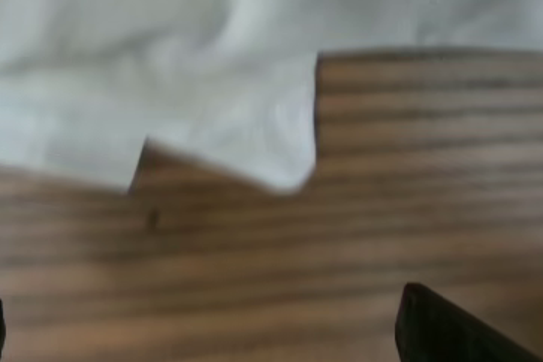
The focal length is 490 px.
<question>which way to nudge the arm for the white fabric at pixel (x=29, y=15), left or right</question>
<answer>left</answer>
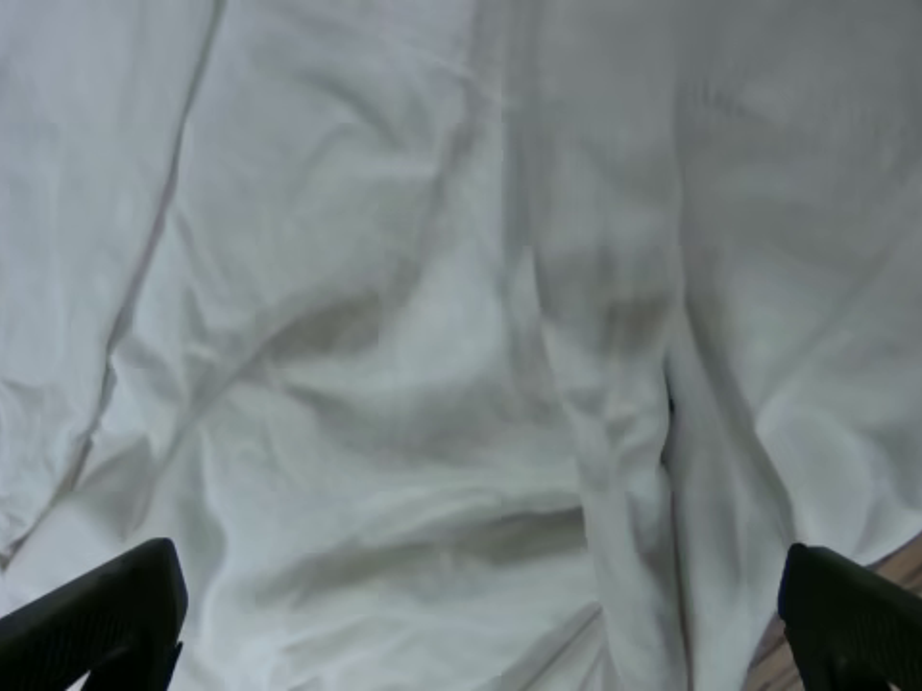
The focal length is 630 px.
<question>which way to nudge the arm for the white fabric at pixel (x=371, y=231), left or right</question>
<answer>left</answer>
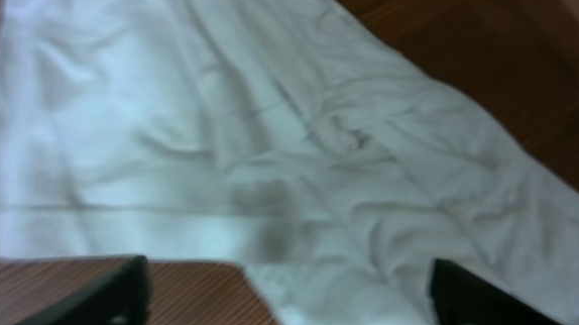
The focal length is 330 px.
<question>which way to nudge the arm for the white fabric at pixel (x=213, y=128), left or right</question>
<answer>left</answer>
